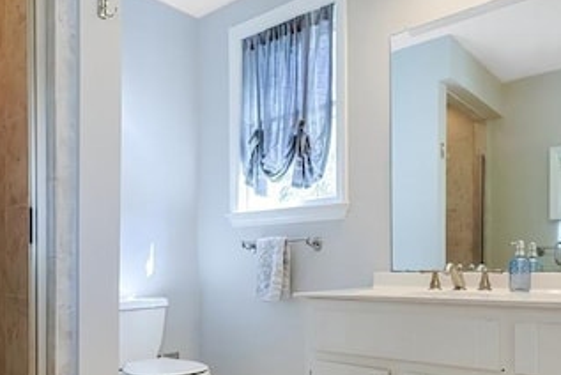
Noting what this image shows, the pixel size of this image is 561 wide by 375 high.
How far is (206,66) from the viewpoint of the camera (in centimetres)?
331

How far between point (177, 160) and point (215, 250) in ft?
1.86

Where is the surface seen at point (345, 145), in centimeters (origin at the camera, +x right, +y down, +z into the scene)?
(32, -18, 242)

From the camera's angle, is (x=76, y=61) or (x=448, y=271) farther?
(x=448, y=271)

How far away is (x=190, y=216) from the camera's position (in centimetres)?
316

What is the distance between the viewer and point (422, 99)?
2182 millimetres

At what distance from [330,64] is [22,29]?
1.33m

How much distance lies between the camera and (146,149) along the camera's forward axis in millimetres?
3014

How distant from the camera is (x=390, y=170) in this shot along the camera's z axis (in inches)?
88.0

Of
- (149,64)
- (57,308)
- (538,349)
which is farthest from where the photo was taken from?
(149,64)

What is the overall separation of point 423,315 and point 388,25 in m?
1.34

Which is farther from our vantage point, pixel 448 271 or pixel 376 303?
pixel 448 271

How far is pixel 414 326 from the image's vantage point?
154 centimetres

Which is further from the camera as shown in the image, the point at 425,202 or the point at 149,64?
the point at 149,64

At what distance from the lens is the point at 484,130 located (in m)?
1.99

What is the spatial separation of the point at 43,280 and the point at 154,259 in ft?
4.44

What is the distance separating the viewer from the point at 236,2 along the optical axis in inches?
126

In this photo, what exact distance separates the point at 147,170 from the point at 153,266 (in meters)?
0.53

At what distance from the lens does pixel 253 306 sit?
281 centimetres

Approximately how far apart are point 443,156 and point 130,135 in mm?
1710

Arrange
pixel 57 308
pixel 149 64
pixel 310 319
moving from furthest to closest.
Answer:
pixel 149 64 > pixel 310 319 > pixel 57 308

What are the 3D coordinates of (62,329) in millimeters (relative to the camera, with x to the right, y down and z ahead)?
(-628, 425, 1562)

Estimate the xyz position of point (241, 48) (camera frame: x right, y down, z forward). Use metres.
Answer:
(-0.20, -0.77, 3.13)
